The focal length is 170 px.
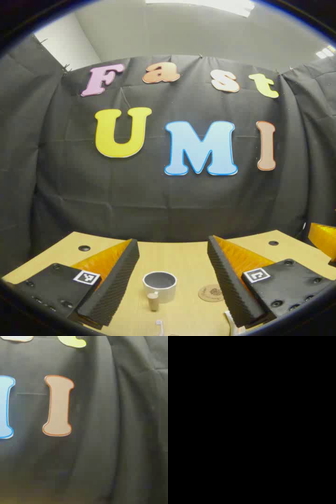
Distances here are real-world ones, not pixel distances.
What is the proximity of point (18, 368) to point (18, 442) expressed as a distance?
1.311 feet

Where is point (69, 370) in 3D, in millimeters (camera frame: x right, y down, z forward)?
(-55, -290, 879)

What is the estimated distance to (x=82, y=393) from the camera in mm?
886

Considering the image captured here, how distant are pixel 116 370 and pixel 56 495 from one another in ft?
2.769

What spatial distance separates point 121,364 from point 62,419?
1.816 ft

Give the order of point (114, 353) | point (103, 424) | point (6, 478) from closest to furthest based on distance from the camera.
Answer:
point (6, 478)
point (103, 424)
point (114, 353)

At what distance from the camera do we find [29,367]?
772mm

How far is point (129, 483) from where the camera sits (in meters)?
0.786

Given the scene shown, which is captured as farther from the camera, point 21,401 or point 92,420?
point 92,420

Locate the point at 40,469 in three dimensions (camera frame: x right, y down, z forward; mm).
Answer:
(-184, 251, 719)

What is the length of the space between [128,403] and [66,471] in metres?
0.510

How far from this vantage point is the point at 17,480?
2.164 feet

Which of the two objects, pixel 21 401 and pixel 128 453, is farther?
pixel 128 453

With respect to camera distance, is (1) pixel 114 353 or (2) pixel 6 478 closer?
(2) pixel 6 478

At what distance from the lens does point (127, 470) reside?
82.2cm

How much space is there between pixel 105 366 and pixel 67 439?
538mm

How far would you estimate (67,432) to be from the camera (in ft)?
2.591

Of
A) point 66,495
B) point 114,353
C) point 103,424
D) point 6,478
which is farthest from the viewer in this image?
point 114,353

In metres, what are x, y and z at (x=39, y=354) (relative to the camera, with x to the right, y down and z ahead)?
(-0.193, -0.388, 0.815)

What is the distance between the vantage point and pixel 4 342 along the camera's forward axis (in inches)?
29.12

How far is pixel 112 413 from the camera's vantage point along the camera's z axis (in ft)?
3.013

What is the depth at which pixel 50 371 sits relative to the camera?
2.704 ft

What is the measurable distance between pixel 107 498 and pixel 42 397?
0.671m
